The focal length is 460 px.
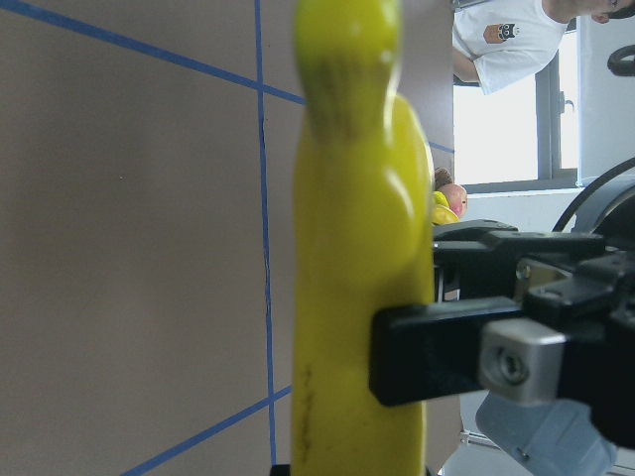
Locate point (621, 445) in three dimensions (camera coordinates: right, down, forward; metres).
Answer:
(0.067, 0.045, 0.100)

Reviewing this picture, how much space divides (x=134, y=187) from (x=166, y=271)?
8.6cm

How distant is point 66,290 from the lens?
373mm

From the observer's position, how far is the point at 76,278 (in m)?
0.380

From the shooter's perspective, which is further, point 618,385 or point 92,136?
point 92,136

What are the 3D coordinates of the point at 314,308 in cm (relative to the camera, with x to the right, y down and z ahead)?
(-0.1, 1.8, 12.3)

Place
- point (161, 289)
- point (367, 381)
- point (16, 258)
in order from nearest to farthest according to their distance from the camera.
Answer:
point (367, 381) → point (16, 258) → point (161, 289)

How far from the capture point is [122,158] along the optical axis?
16.33 inches

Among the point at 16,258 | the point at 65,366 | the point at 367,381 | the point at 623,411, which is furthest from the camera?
the point at 65,366

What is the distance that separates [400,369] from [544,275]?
0.245 ft

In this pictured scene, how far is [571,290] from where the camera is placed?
0.403ft

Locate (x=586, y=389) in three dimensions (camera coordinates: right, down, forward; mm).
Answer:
(62, 34, 105)

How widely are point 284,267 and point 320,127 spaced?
1.639 feet

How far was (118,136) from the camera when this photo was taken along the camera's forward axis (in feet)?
1.348

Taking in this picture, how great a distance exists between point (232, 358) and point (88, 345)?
0.179 metres

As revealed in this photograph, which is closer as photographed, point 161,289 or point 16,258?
point 16,258

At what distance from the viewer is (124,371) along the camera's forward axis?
0.417m

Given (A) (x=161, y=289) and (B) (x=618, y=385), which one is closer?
(B) (x=618, y=385)

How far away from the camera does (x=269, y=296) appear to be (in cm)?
58.7

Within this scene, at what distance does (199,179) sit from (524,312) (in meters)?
0.420

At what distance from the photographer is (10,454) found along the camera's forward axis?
33.7 centimetres

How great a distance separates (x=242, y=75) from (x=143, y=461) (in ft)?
1.398

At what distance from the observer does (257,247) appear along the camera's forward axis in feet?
1.866
